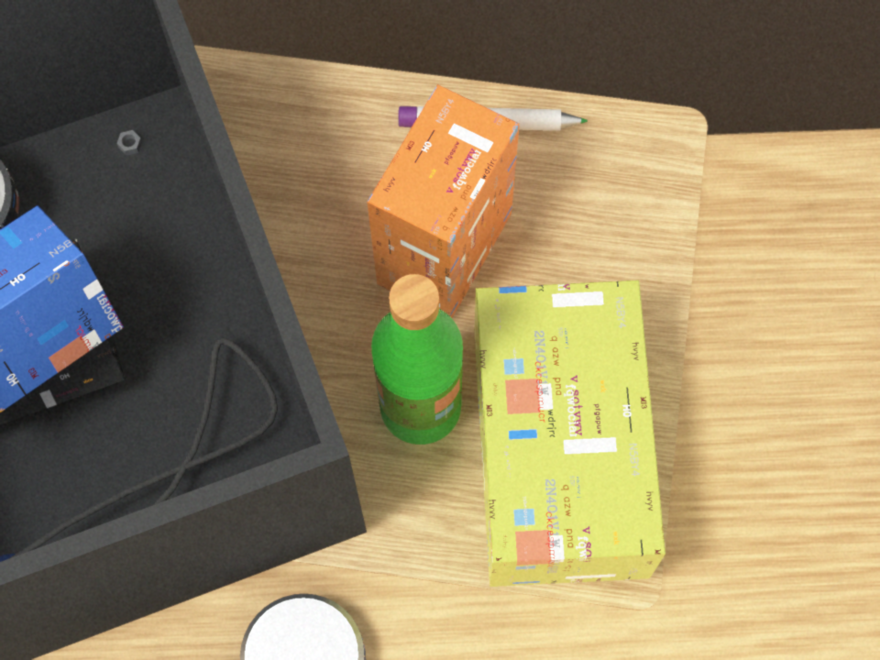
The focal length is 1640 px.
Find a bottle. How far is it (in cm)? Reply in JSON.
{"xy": [418, 364], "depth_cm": 104.5}
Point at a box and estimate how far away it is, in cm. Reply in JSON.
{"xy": [566, 434], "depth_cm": 110.4}
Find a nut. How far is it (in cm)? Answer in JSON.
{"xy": [126, 137], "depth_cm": 127.0}
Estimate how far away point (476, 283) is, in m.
1.237
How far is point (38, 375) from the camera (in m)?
1.081
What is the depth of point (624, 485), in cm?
109.2
